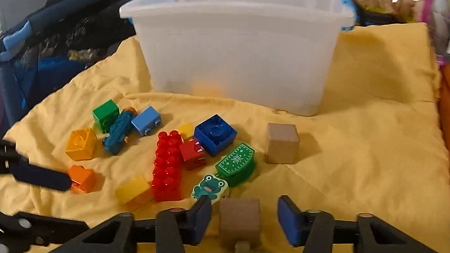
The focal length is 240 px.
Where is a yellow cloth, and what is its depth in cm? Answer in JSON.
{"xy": [375, 153], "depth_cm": 21.9}
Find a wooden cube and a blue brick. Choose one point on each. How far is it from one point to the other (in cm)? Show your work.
Wooden cube: at (282, 143), depth ≈ 20.8 cm
Blue brick: at (215, 133), depth ≈ 22.9 cm
Gap in the image plane ≈ 6.2 cm
Depth gap = 22.9 − 20.8 = 2.1 cm
Straight-line distance = √(gap in the image plane² + depth gap²) = √(6.2² + 2.1²) = 6.5 cm
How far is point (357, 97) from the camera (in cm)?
30.0
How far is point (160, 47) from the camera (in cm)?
25.4
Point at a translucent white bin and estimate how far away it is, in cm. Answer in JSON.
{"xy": [238, 42], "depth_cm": 22.4}
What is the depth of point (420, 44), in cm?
29.9
